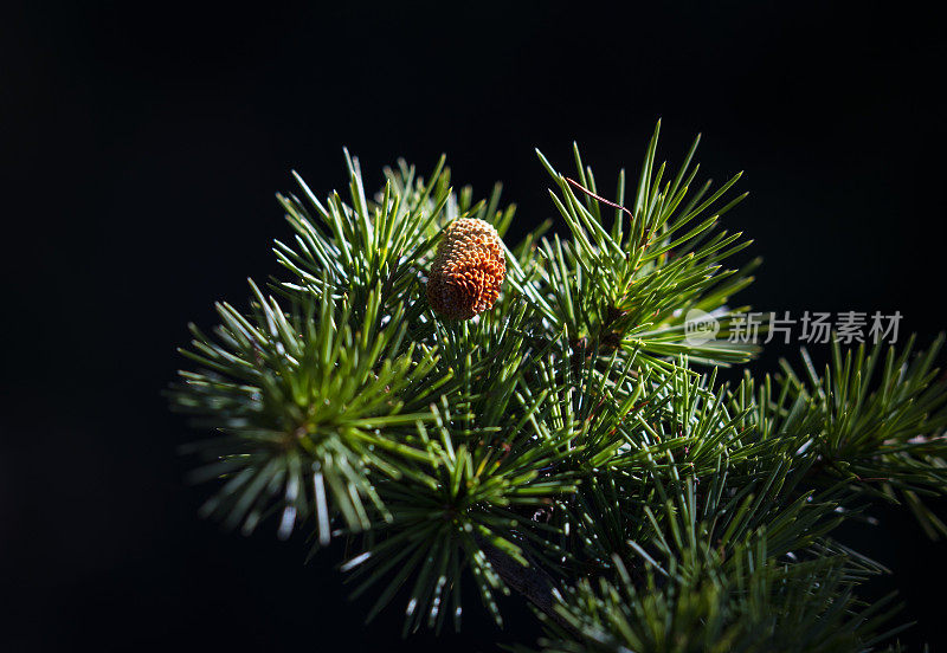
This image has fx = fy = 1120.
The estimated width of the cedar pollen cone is 1.7 centimeters.
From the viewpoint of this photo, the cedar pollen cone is 25.9 centimeters away.
